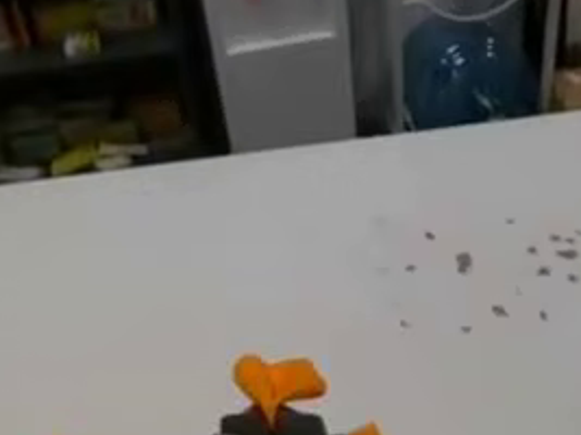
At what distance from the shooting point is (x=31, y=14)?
1768mm

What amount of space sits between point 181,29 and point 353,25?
411 millimetres

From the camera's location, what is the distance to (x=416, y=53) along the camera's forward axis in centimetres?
165.8

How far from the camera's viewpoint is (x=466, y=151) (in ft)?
1.637

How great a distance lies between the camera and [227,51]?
156.3 cm

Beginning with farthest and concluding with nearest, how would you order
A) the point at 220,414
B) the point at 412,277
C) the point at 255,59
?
the point at 255,59 > the point at 412,277 > the point at 220,414

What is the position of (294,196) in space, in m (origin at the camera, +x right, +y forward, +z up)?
(0.002, 0.482, 0.014)

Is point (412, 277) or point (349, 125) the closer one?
point (412, 277)

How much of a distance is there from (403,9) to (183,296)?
133.5 cm

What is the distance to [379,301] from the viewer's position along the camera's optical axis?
0.388 m

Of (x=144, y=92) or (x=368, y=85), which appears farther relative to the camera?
(x=144, y=92)

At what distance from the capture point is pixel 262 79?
1602 mm

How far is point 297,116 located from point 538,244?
127.4 cm

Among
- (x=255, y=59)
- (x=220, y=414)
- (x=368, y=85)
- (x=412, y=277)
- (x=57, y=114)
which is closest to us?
(x=220, y=414)

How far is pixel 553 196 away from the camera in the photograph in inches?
17.53

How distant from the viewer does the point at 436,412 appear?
0.325m

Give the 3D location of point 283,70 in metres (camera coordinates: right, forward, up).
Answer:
(-0.018, 1.594, 0.322)

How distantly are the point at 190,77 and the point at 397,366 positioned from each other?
4.645ft

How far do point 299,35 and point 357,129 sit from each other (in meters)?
0.350

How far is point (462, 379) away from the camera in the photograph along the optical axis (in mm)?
338

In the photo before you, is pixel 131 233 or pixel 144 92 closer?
pixel 131 233

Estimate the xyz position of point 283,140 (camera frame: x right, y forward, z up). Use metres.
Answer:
(-0.019, 1.687, 0.180)

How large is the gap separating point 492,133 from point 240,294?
225 mm
